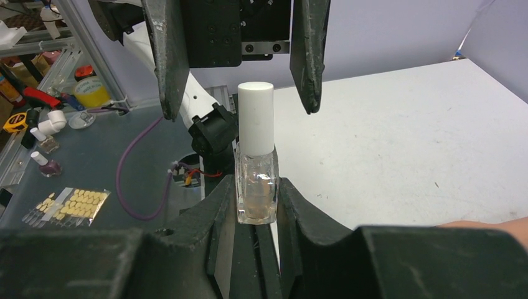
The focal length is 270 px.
Claim one: the polish bottle near <47, 142> sits left of the white cap near <255, 91>. Claim two: the polish bottle near <47, 142> sits right of the white cap near <255, 91>. Which claim is true, the first claim or the second claim?
=> the first claim
If the white cap near <255, 91> and the polish bottle near <47, 142> were slid sideways until both sat on one line of sight from the camera, which would block the view of the other, the white cap near <255, 91> or the polish bottle near <47, 142>?
=> the white cap
In a depth map from this camera where larger values mean farther, would the white cap near <255, 91> have a smaller value than the polish bottle near <47, 142>?
=> yes
